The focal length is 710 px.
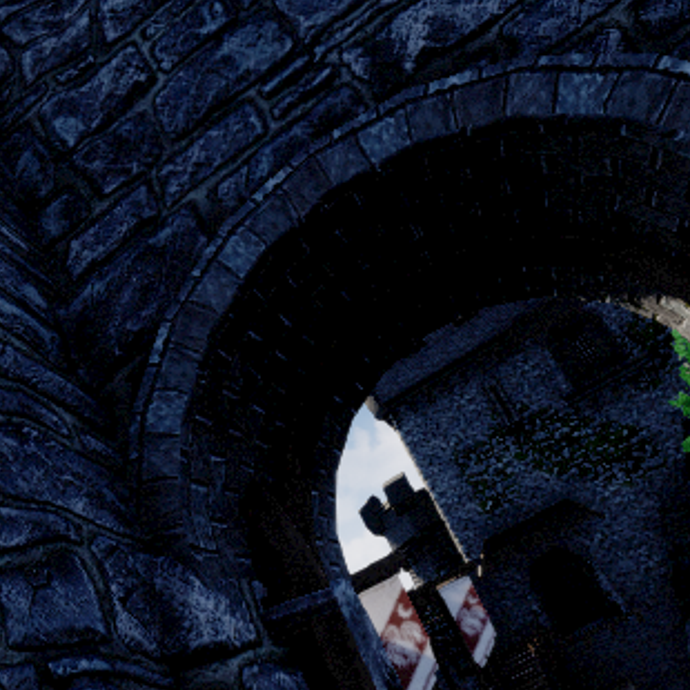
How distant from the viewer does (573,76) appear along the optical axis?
10.5 ft

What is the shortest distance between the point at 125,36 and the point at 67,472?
8.79ft

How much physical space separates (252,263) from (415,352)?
3417cm

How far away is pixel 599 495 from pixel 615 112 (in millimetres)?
32482

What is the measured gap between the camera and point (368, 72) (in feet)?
11.9

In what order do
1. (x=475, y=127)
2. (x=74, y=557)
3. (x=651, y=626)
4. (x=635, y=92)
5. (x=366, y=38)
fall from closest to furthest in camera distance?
(x=74, y=557)
(x=635, y=92)
(x=475, y=127)
(x=366, y=38)
(x=651, y=626)

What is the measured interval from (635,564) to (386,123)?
3257 cm

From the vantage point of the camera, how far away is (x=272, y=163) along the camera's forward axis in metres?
3.69

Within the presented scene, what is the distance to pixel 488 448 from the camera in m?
35.0

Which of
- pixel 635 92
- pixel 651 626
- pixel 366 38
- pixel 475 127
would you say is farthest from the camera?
pixel 651 626

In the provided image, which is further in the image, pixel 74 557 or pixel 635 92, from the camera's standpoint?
pixel 635 92

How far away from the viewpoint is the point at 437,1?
3603 mm

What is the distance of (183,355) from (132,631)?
1.30 metres

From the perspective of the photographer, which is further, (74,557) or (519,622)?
(519,622)

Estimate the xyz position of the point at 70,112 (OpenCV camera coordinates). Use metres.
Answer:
(-1.62, -1.34, 4.28)

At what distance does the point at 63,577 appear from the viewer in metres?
2.59

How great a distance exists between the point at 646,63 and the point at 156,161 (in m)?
2.43

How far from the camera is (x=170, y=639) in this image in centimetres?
288

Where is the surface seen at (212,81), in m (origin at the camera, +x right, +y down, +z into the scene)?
(-0.72, -1.39, 3.97)

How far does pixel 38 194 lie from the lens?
4.09 meters

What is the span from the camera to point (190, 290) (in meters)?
3.52

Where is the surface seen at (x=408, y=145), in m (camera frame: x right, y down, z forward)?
(0.28, -0.88, 3.37)
